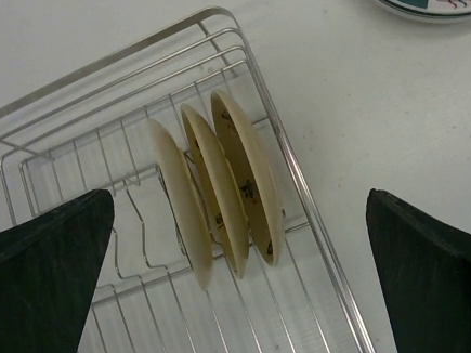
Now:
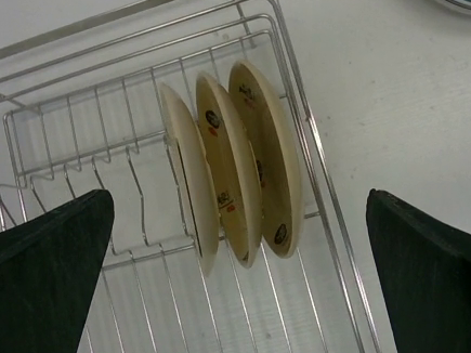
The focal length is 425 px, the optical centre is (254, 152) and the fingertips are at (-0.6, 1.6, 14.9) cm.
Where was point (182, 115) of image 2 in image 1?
[165, 144]
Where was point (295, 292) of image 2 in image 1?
[295, 303]
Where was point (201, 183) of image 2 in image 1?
[186, 202]
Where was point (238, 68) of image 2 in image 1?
[215, 97]
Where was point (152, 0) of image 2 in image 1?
[136, 45]
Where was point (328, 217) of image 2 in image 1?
[316, 227]
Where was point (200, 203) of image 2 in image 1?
[186, 220]
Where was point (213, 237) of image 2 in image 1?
[205, 253]
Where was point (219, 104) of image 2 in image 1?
[193, 131]
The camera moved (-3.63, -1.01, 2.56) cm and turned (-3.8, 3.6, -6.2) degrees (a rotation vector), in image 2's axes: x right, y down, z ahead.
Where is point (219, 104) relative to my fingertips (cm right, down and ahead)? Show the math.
In image 1: (193, 131)
Lens distortion: small
Without the rotation = (193, 131) rotated by (3.8, -3.6, 6.2) degrees = (169, 94)
Shift in x = 169 - 219 = -50 px
Pixels from centre = 169 - 254 = -85 px
Depth = (focal length × move right - pixels from centre × move ahead) / shift = (425 × (-3.63) - (-85) × 2.56) / (-50) = (-1542.75 - (-217.6)) / (-50) = -1325.15 / (-50) = 26.5 cm
Right of the camera = (x - centre x) × depth / focal length = (219 - 254) × 26.5 / 425 = -2.2 cm
Down from the camera = (y - centre y) × depth / focal length = (104 - 152) × 26.5 / 425 = -3.0 cm
Offset = (right, down, depth) - fingertips = (-2.2, -3.0, 26.5) - (-0.6, 1.6, 14.9) = (-1.6, -4.6, 11.6) cm
Between the fingers? no
